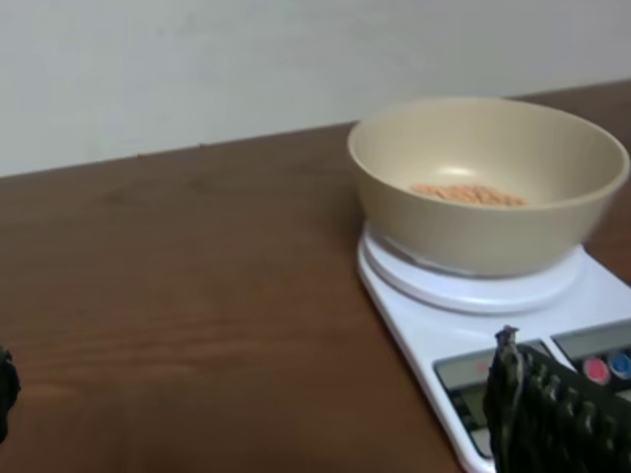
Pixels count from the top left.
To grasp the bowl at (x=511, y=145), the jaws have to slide right.
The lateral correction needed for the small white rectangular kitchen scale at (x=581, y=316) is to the right.
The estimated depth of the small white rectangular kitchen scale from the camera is 30 centimeters.
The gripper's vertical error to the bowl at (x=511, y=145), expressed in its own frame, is 6 centimeters down.
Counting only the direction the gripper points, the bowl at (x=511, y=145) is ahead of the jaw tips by 29 centimeters.
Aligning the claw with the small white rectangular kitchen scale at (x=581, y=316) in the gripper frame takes 19 centimeters to the right and 12 centimeters down.
